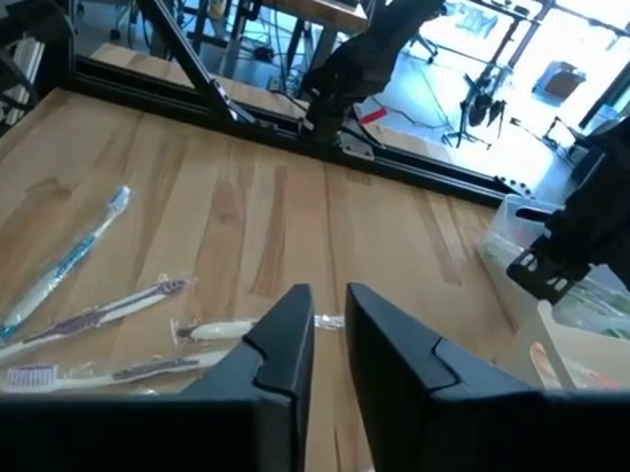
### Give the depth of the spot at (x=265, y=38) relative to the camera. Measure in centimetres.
298.7 cm from the camera.

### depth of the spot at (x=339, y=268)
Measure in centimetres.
Its depth is about 47.5 cm.

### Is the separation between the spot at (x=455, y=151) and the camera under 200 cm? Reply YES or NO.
YES

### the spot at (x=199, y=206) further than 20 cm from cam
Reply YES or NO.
YES

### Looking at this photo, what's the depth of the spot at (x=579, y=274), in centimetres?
That's 43.1 cm.

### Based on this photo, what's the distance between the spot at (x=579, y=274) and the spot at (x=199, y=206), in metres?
I'd say 0.391 m.

